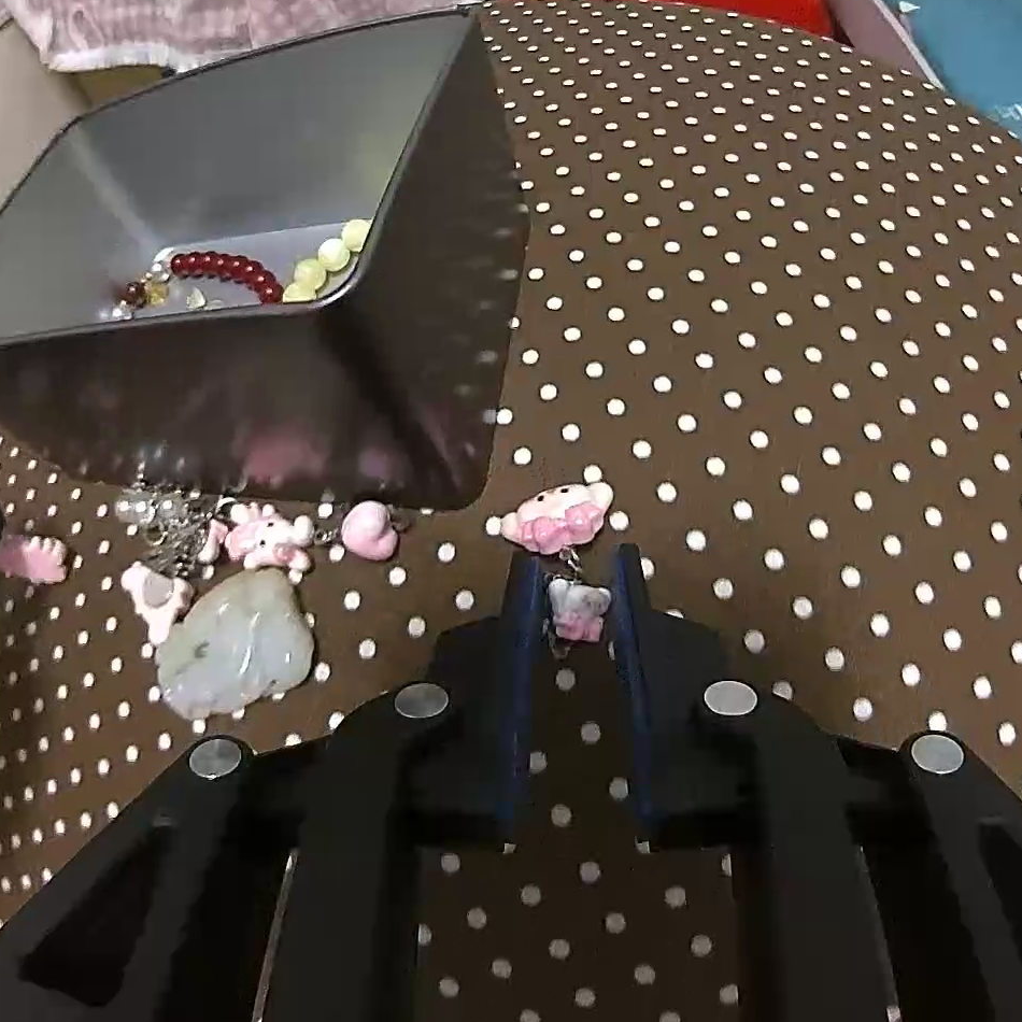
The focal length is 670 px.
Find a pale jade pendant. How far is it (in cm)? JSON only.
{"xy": [239, 658], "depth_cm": 12.3}
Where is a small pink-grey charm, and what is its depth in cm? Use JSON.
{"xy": [578, 610], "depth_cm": 12.7}
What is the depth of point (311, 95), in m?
0.155
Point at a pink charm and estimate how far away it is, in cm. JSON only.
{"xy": [556, 519], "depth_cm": 13.4}
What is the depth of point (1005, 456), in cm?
13.1
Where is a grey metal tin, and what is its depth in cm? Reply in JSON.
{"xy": [411, 389], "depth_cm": 10.8}
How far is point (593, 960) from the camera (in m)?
0.092
